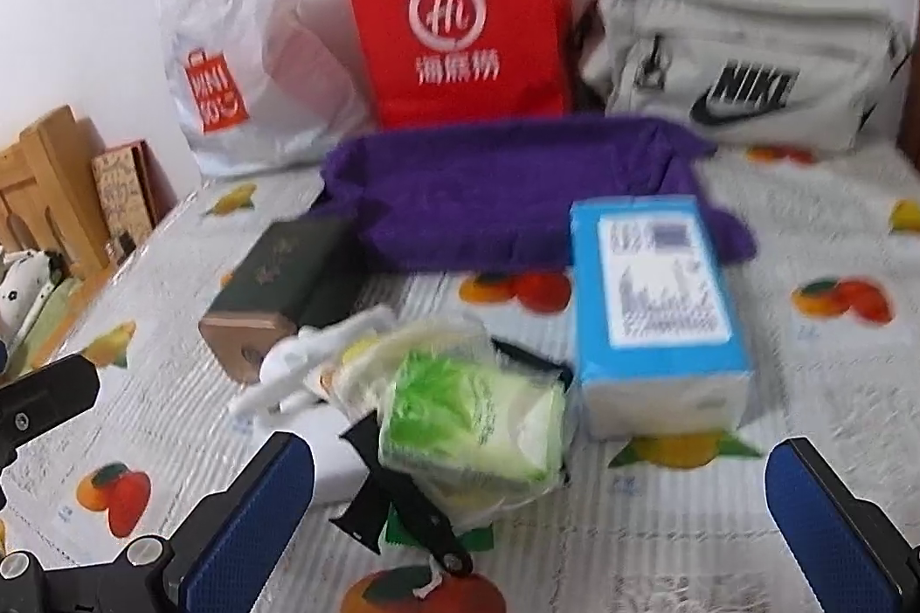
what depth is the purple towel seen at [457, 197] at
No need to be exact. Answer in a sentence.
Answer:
From the lens, the purple towel seen at [457, 197] is about 20 inches away.
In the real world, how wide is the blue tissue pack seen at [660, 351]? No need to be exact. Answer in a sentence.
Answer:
The real width of the blue tissue pack seen at [660, 351] is roughly 3 inches.
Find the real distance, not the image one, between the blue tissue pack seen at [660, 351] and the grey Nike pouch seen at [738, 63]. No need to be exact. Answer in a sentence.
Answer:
The segment joining the blue tissue pack seen at [660, 351] and the grey Nike pouch seen at [738, 63] has a length of 15 inches.
